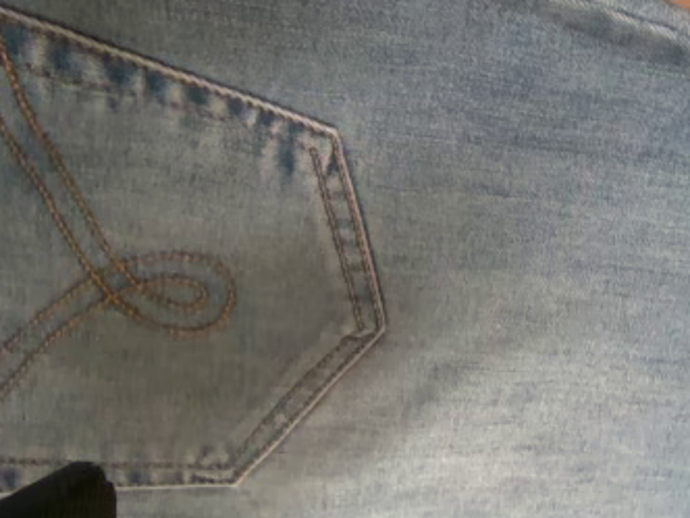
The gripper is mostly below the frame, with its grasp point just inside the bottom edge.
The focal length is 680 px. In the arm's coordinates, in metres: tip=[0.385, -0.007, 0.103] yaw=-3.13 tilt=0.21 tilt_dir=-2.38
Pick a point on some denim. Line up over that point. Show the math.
Denim: pixel (300, 211)
Going straight down, the gripper lands at: (379, 261)
Error right in the picture ≈ -0.023 m
Error up in the picture ≈ 0.015 m
Picture right, in the arm's axes = (cos(yaw), sin(yaw)) = (cos(-3.13), sin(-3.13)) = (-1.000, -0.012)
Picture up, in the arm's axes = (-sin(yaw), cos(yaw)) = (0.012, -1.000)
Move = error right * picture right + error up * picture up = -0.023 * (-1.000, -0.012) + 0.015 * (0.012, -1.000) = (0.023, -0.015) m
Goal = tip + move = (0.385, -0.007) + (0.023, -0.015) = (0.408, -0.022) m
Length of the move = sqrt(0.023^2 + (-0.015)^2) = 0.027 m
Lined up already (within 0.02 m)? 0.027 >= 0.02, so no
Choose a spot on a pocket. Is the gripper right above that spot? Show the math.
Pocket: pixel (77, 290)
Going straight down, the gripper lands at: (379, 261)
Error right in the picture ≈ -0.086 m
Error up in the picture ≈ -0.006 m
Picture right, in the arm's axes = (cos(yaw), sin(yaw)) = (cos(-3.13), sin(-3.13)) = (-1.000, -0.012)
Picture up, in the arm's axes = (-sin(yaw), cos(yaw)) = (0.012, -1.000)
Move = error right * picture right + error up * picture up = -0.086 * (-1.000, -0.012) + (-0.006) * (0.012, -1.000) = (0.086, 0.007) m
Goal = tip + move = (0.385, -0.007) + (0.086, 0.007) = (0.471, 0.000) m
Length of the move = sqrt(0.086^2 + 0.007^2) = 0.086 m
Lined up (within 0.02 m)? 0.086 >= 0.02, so no
